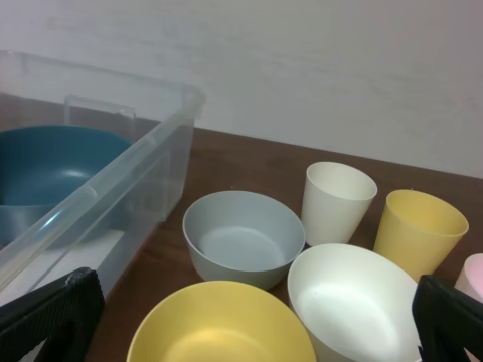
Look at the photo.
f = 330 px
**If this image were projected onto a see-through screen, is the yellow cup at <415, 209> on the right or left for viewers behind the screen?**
Left

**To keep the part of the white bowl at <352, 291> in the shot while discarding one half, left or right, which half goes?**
Left

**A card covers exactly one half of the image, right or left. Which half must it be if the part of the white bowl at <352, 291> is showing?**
Left

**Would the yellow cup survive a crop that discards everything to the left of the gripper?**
Yes

